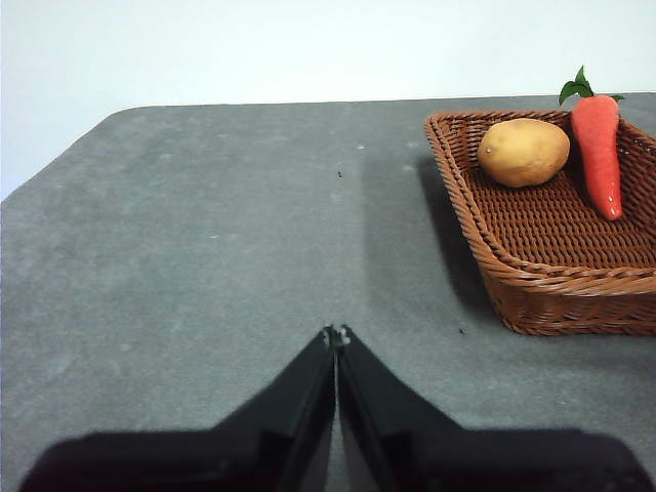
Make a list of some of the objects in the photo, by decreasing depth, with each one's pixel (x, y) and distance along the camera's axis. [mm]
1. orange carrot: [595, 118], 431 mm
2. yellow potato: [520, 152], 405 mm
3. brown wicker basket: [549, 264], 338 mm

